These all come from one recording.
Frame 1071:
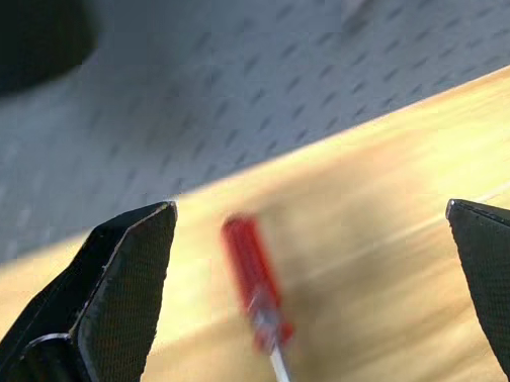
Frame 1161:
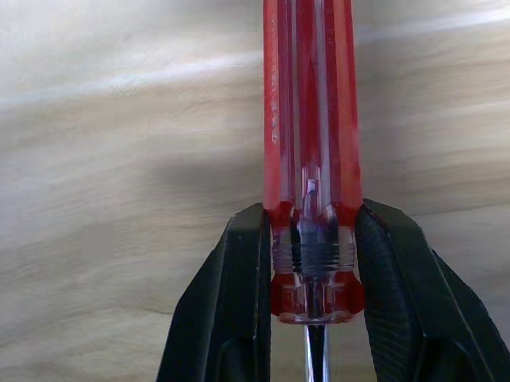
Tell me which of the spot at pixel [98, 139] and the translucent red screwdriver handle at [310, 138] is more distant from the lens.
spot at pixel [98, 139]

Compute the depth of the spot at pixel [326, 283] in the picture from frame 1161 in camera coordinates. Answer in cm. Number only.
8.8

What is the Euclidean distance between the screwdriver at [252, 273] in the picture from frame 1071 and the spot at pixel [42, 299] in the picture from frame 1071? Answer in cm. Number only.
17.9

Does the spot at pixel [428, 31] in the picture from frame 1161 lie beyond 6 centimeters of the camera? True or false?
True

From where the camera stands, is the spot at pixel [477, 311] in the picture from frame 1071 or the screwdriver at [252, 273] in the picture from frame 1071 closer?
spot at pixel [477, 311] in the picture from frame 1071

